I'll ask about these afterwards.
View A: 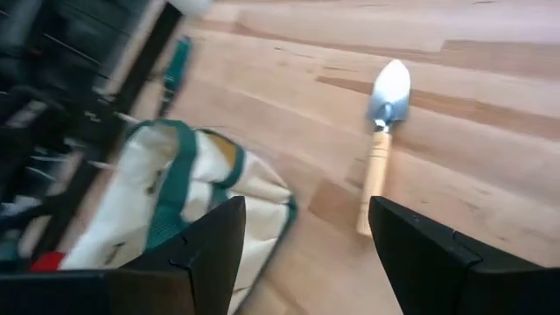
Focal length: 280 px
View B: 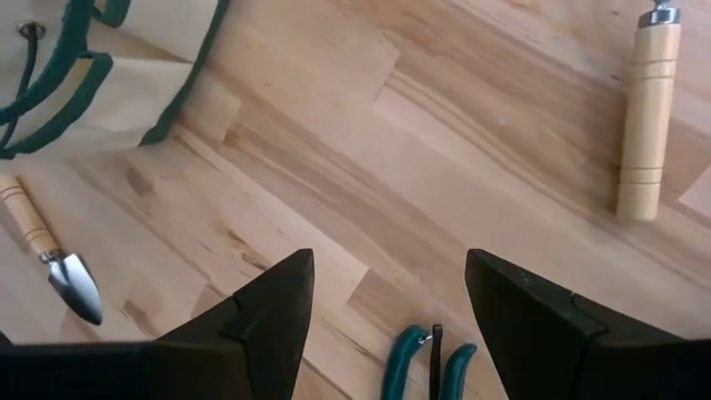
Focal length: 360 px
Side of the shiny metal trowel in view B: left.
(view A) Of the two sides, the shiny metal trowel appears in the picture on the right.
